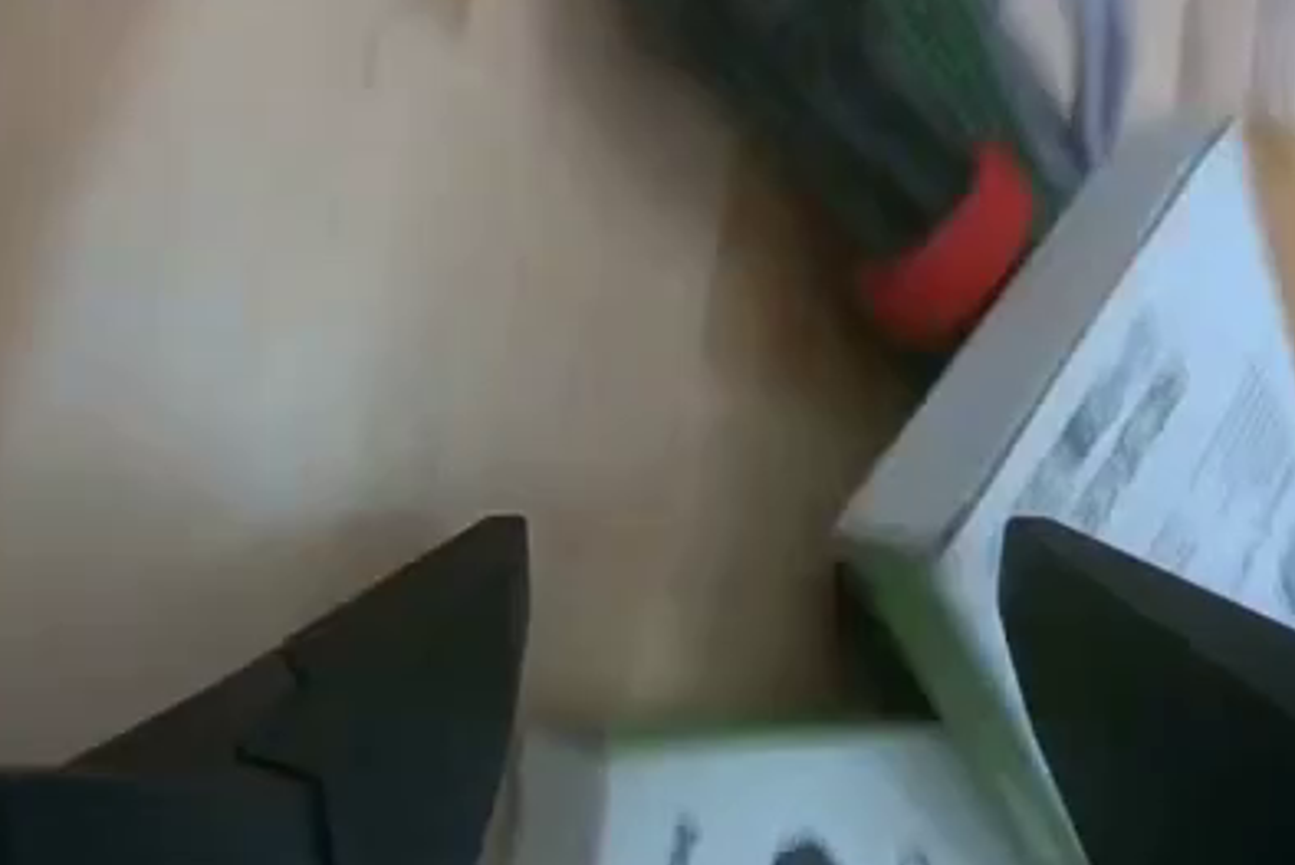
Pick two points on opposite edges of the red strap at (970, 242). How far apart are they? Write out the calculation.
Actual size ≈ 2.7 cm
Opposite edges: (886, 329), (1028, 183)
Size in the image = √((1028 - 886)² + (329 - 183)²) = 204 px
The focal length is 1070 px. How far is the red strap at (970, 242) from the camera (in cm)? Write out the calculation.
Depth = focal length × actual size / size in the image = 1070 × 2.7 / 204 = 14.2 cm
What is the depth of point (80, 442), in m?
0.091
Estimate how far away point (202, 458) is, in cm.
9.7
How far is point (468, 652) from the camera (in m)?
0.085
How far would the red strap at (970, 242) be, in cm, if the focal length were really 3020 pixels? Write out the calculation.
Depth = focal length × actual size / size in the image = 3020 × 2.7 / 204 = 40.0 cm
